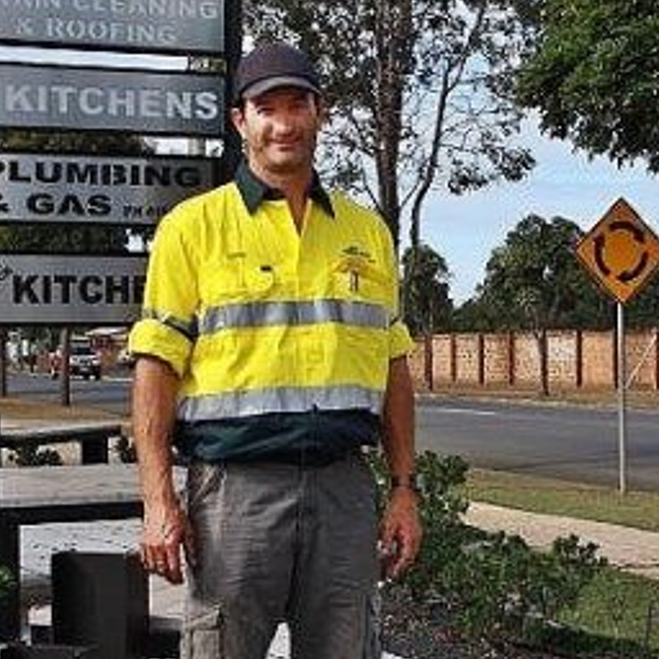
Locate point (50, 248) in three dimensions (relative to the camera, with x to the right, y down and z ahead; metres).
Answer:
(-1.03, -0.30, 7.07)

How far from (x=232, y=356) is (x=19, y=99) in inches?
102

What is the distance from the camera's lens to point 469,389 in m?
54.8

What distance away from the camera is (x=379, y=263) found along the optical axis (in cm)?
453

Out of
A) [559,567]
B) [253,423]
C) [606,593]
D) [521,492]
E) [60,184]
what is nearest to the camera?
[253,423]

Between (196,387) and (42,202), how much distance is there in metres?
2.58

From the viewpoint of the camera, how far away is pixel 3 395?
4659 centimetres

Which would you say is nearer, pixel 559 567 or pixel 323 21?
pixel 559 567

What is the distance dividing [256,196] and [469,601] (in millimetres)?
4020

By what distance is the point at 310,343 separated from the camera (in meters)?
4.35

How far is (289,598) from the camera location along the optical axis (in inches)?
176

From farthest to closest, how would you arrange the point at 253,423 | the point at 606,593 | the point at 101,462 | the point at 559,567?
the point at 101,462
the point at 606,593
the point at 559,567
the point at 253,423

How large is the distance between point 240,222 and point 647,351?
1891 inches

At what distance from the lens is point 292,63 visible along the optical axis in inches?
171

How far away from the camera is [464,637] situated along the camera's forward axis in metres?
8.08

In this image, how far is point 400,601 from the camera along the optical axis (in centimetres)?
903

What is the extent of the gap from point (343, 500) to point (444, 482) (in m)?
4.97

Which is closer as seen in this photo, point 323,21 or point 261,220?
point 261,220

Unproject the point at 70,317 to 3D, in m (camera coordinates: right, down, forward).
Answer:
(-0.93, -0.04, 6.90)

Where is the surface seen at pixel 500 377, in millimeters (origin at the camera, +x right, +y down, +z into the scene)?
(5368, 1497, 58718)

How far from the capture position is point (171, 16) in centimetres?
684

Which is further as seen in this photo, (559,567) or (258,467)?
(559,567)

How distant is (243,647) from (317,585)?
0.75 ft
